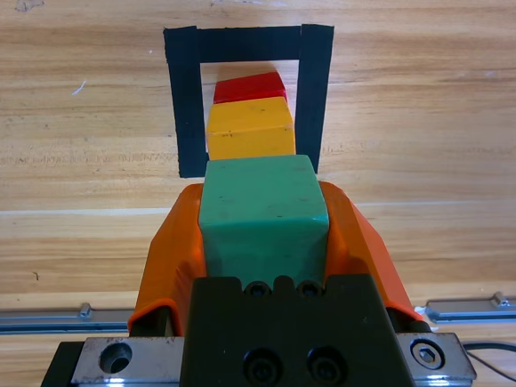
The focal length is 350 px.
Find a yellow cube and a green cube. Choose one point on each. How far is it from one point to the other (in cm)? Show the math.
Yellow cube: at (252, 128), depth ≈ 15.7 cm
Green cube: at (263, 215), depth ≈ 10.9 cm
Gap in the image plane ≈ 3.4 cm
Depth gap = 15.7 − 10.9 = 4.8 cm
Distance = √(gap in the image plane² + depth gap²) = √(3.4² + 4.8²) = 5.9 cm
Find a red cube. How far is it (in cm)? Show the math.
Pixel: (266, 84)
Edges: (215, 89), (283, 86)
Size in the image = √((283 − 215)² + (89 − 86)²) = 68 px
Real size ≈ 4.1 cm
Distance = focal length × real size ÷ size in the image = 350 × 4.1 ÷ 68 = 21.1 cm
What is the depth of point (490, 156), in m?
0.255
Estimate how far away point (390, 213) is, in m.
0.279
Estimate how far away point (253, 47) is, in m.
0.214
